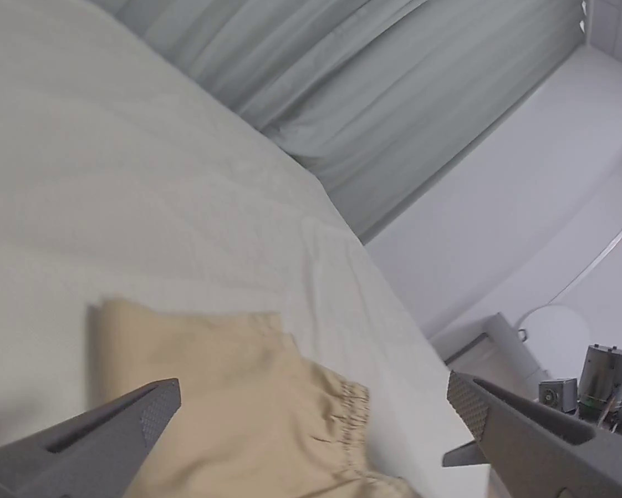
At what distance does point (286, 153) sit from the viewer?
1369 millimetres

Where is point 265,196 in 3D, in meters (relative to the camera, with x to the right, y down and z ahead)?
(-0.107, -0.122, 0.660)

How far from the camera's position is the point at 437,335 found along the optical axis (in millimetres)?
2143

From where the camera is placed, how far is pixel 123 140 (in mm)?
332

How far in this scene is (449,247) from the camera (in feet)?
6.549

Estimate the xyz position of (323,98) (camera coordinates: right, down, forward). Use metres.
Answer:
(0.058, -0.694, 1.227)

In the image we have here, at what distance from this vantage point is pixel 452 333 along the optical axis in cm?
212.4

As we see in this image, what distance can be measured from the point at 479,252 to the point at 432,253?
362 mm

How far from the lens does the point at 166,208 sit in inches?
12.74

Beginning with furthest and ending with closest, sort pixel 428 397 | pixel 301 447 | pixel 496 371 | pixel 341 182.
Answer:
pixel 496 371 > pixel 341 182 > pixel 428 397 > pixel 301 447

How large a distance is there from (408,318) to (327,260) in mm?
467

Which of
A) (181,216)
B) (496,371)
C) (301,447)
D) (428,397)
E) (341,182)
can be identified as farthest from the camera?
(496,371)

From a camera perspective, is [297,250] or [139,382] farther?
[297,250]

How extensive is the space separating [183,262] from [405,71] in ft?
4.701

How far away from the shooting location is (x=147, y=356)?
0.535 ft

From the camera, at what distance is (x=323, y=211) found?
109.5 cm

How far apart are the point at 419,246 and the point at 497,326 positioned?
0.873 m

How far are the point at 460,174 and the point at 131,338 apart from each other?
2258 mm

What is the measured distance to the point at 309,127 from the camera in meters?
1.311

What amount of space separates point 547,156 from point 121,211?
2554 millimetres

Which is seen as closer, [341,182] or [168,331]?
[168,331]

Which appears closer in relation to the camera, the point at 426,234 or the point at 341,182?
the point at 341,182

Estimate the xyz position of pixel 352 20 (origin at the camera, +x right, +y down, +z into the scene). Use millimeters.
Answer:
(171, -930, 966)
